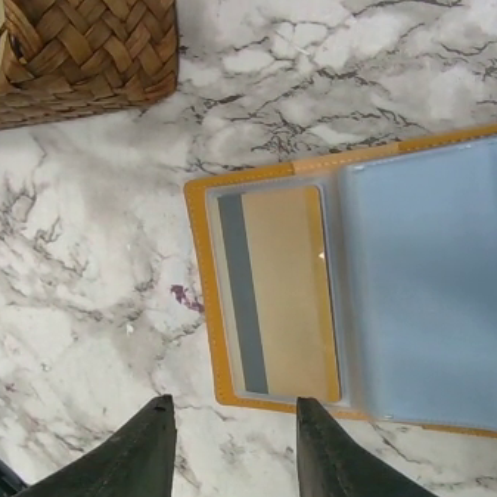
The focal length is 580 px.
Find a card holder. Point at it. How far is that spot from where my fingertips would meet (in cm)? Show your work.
Where the fingertips would meet: pixel (234, 410), depth: about 14.9 cm
Card holder: pixel (401, 282), depth: about 19.8 cm
Forward = object depth - fingertip depth = 19.8 - 14.9 = 4.9 cm
Right of the fingertips: about 5.5 cm
Down from the fingertips: about -3.7 cm
Total distance = sqrt(forward^2 + right^2 + down^2) = sqrt(4.9^2 + 5.5^2 + (-3.7)^2) = 8.2 cm
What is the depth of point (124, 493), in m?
0.094
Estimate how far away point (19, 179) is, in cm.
34.2
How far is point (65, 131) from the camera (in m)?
0.306
